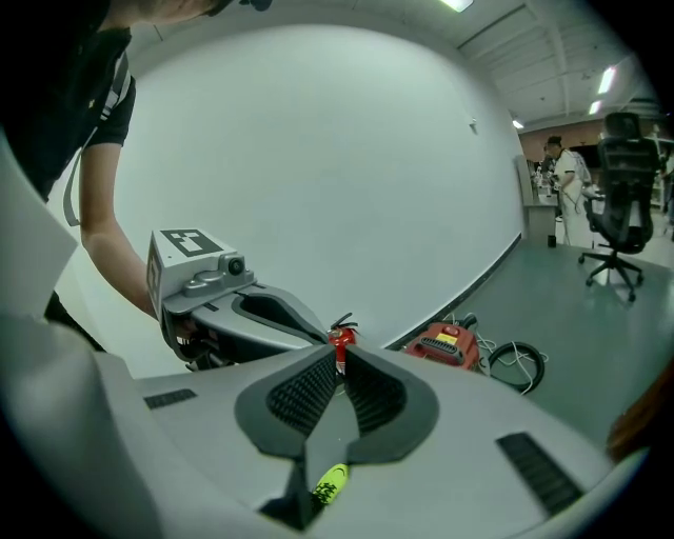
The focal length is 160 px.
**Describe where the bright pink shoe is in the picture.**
The shoe is bright yellow-green rather than pink, and it is at the bottom of the picture near the middle.

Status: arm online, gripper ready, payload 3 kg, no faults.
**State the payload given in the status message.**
3 kg

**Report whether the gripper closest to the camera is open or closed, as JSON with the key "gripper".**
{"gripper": "closed"}

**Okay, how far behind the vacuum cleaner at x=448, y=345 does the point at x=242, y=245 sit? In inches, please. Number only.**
8.1

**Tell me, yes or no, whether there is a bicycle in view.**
No, there is no bicycle in view.

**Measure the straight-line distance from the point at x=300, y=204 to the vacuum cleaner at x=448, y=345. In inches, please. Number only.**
27.5

